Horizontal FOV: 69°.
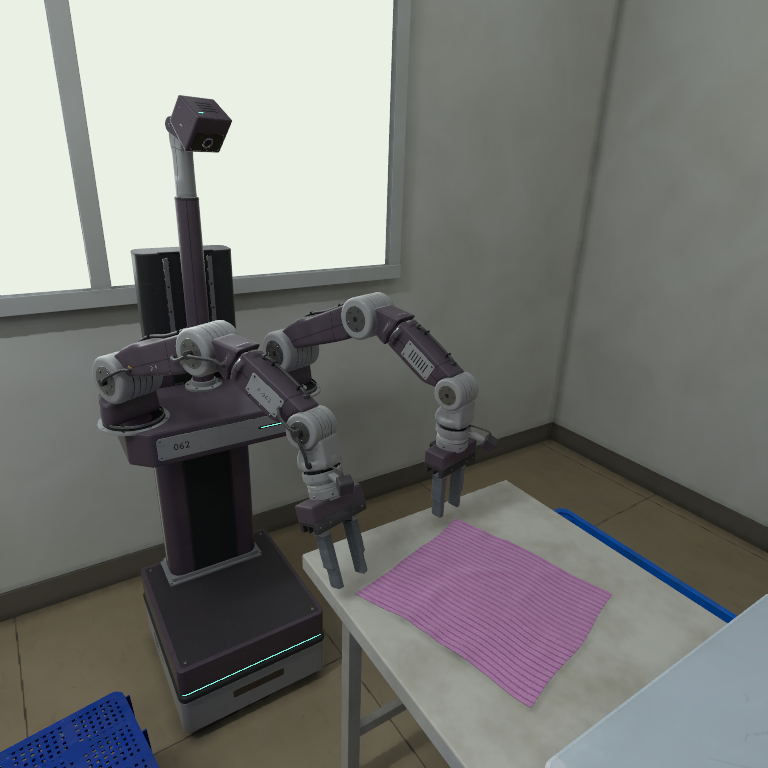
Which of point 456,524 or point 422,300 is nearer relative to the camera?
point 456,524

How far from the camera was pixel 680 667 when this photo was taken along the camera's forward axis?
76.9cm

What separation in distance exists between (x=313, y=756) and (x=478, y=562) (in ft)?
2.538

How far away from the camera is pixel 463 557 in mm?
1073

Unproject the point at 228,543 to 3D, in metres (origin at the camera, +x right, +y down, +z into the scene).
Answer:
(-0.462, 0.474, 1.667)

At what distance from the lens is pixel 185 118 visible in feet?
3.669

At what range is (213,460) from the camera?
60.96 inches

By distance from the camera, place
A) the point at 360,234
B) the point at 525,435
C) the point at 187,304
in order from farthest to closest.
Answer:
1. the point at 525,435
2. the point at 360,234
3. the point at 187,304

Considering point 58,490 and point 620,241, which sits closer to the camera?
point 58,490

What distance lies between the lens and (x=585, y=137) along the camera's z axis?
247.5cm

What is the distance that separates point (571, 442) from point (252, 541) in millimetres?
1859

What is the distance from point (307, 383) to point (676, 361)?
1.728 m

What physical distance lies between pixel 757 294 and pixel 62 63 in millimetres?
2334

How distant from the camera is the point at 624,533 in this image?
2.300m

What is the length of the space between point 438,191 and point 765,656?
1.788m

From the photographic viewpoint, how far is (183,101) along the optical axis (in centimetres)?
110.9

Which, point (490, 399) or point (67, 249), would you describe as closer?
point (67, 249)

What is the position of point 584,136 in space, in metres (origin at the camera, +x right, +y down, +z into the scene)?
(0.882, -1.089, 2.469)

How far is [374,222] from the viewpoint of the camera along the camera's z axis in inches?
79.99

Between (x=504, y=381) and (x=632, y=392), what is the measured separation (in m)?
0.582

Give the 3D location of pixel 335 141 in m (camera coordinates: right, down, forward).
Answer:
(-0.160, -0.800, 1.852)

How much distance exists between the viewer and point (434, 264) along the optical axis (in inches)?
88.59

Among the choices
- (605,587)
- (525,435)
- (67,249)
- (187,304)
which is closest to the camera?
(605,587)
